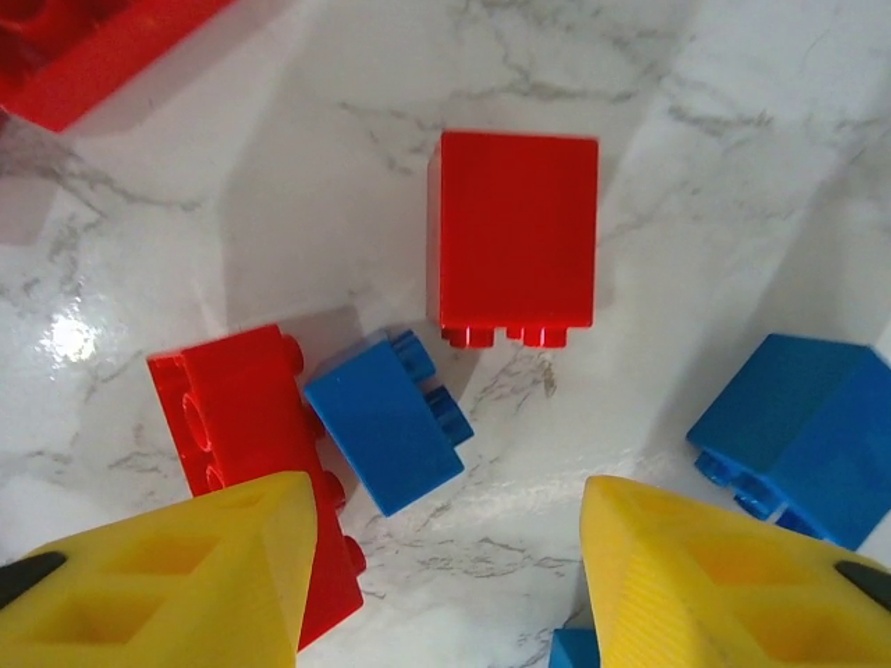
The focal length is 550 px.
Query: Would a small pan to the left move the red brick at pixel [244, 432] closer to the edge of the picture?
Result: No
Query: Suppose the arm on whichever side of the frame is closer handles the red brick at pixel [244, 432]. Is that the left-side arm?
Result: Yes
